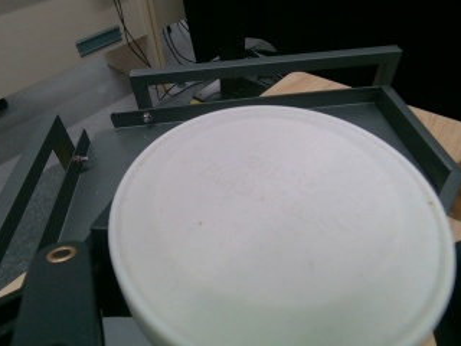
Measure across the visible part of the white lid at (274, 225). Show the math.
True size ≈ 7.5 cm
Edges: (110, 225), (448, 225)
Apparent size = 448 − 110 = 338 px
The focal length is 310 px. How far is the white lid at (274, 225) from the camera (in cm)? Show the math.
Distance from the camera = focal length × true size ÷ apparent size = 310 × 7.5 ÷ 338 = 6.9 cm
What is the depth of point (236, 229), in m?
0.07
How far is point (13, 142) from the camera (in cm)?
154.8
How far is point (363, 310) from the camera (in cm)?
5.7
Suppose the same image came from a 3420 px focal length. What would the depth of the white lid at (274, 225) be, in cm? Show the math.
Distance from the camera = focal length × true size ÷ apparent size = 3420 × 7.5 ÷ 338 = 75.9 cm
